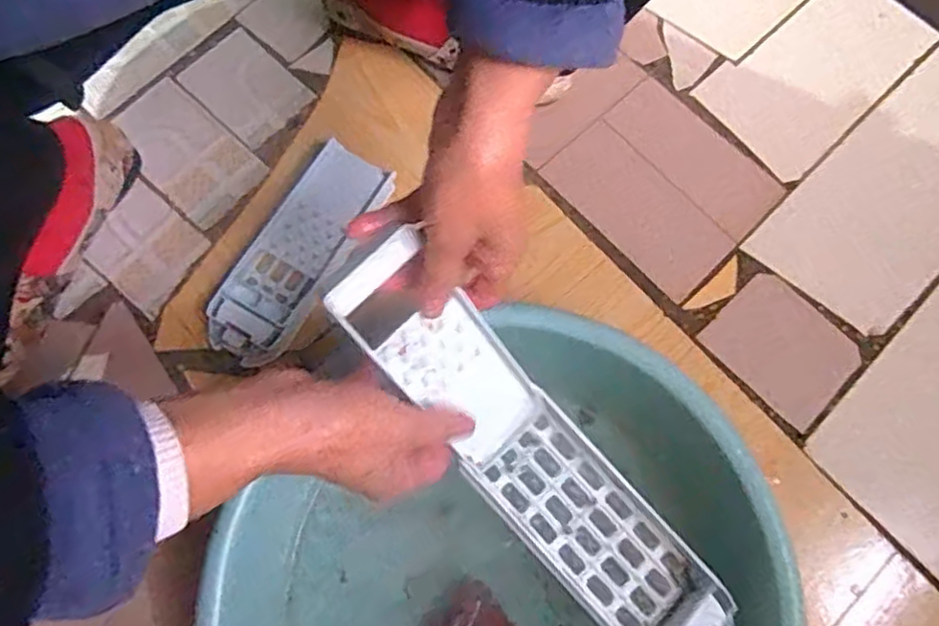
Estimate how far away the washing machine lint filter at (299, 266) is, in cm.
57.4
